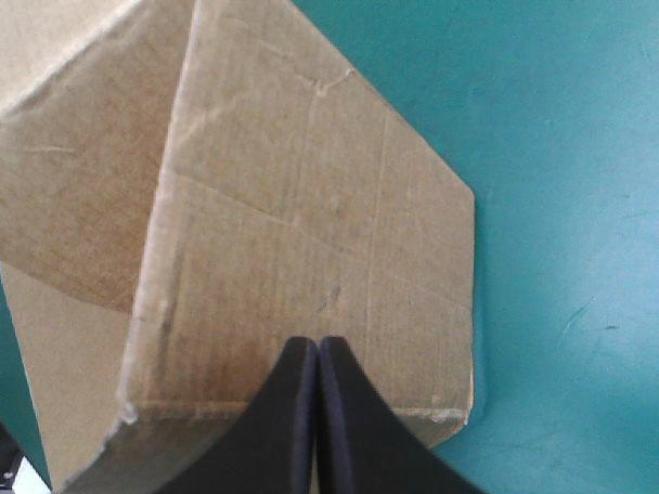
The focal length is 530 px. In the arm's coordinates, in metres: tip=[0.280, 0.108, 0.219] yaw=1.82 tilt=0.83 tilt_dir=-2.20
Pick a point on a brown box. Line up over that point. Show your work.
Brown box: pixel (313, 216)
Going straight down, the gripper lands at: (498, 375)
Offset right in the image ≈ -0.009 m
Offset up in the image ≈ 0.042 m
Image right, in the arm's axes = (cos(yaw), sin(yaw)) = (cos(1.82), sin(1.82)) = (-0.247, 0.969)
Image up, in the arm's axes = (-sin(yaw), cos(yaw)) = (-0.969, -0.247)
Move = offset right × image right + offset up × image up = -0.009 × (-0.247, 0.969) + 0.042 × (-0.969, -0.247) = (-0.038, -0.019) m
Target = tip + move = (0.280, 0.108) + (-0.038, -0.019) = (0.242, 0.089) m
Length of the move = √((-0.038)² + (-0.019)²) = 0.042 m
Lined up to begin with (within 0.02 m)? 0.042 ≥ 0.02, so no
